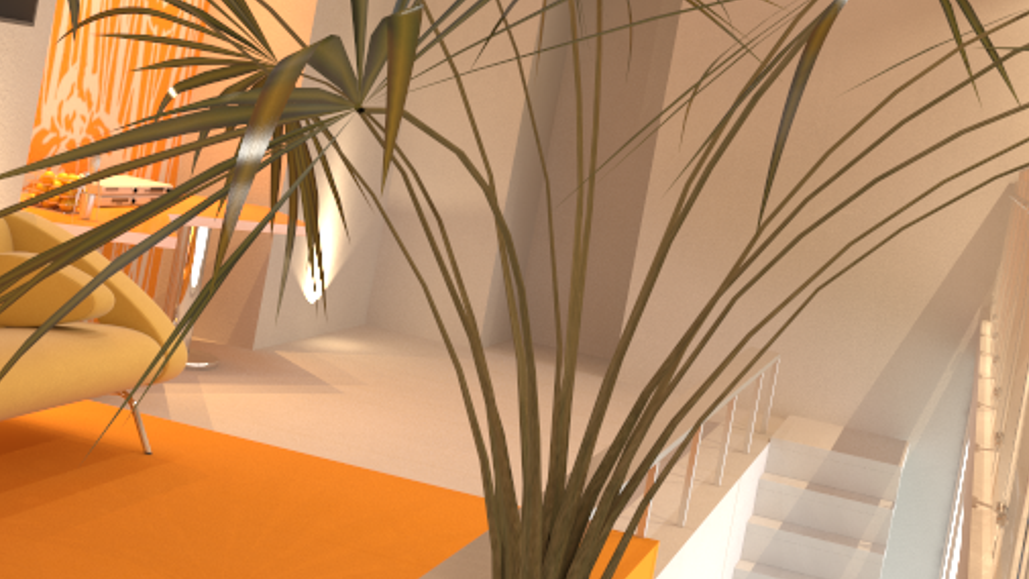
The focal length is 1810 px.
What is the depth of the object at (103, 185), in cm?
811.2
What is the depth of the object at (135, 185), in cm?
845.6
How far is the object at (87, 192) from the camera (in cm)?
737.7
